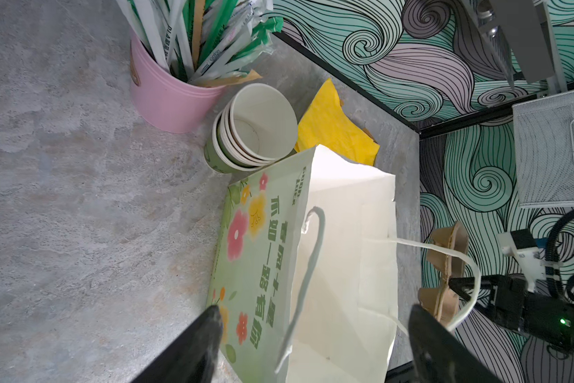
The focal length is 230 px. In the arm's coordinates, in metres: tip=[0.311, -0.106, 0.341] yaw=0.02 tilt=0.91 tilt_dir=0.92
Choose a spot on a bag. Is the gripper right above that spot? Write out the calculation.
Bag: pixel (332, 359)
Spot straight below the gripper: (178, 254)
Gap right in the image ~ 0.138 m
Gap up in the image ~ -0.106 m
Image right, in the arm's axes = (cos(yaw), sin(yaw)) = (cos(0.02), sin(0.02)) = (1.000, 0.020)
Image up, in the arm's axes = (-sin(yaw), cos(yaw)) = (-0.020, 1.000)
Move = gap right * image right + gap up * image up = 0.138 * (1.000, 0.020) + (-0.106) * (-0.020, 1.000) = (0.140, -0.103) m
New position = tip + move = (0.311, -0.106) + (0.140, -0.103) = (0.451, -0.209) m
Distance to move = sqrt(0.140**2 + (-0.103)**2) = 0.174 m
Lined up (within 0.02 m)? 0.174 >= 0.02, so no
